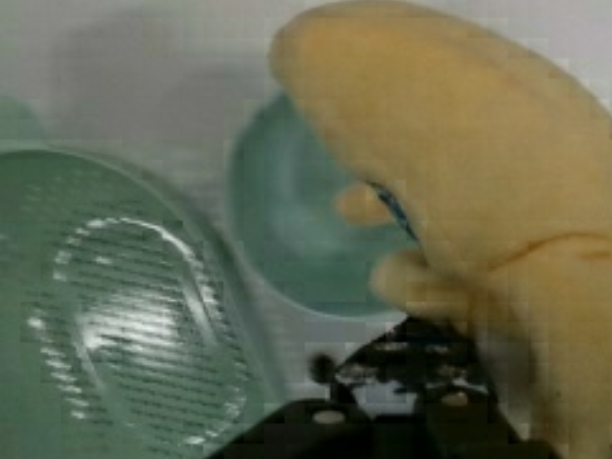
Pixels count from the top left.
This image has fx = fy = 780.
What's the z-distance of the point at [364, 457] from the camera, in centimeters? A rough figure will do. Number only.
11
Depth of the point at [392, 422] from the viewer, in centimeters? A rough figure will do. Number only.
11
What's the camera's distance to the point at [430, 399], in centimeters? A rough figure will do. Number only.
11
Distance of the point at [415, 417] from the lens, in centimeters? A rough figure will do. Number only.
11
Measure the straight-line distance from the point at [361, 434] to the point at [430, 399]. Use centimeters. A rough figure will do. Number only.
1
